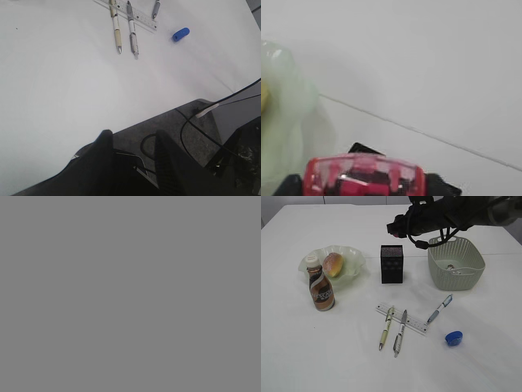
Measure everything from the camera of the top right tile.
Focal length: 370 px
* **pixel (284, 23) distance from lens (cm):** 49.3
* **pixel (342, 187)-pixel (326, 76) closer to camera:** pixel (342, 187)
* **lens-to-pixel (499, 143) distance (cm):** 35.9
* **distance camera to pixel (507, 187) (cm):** 32.9
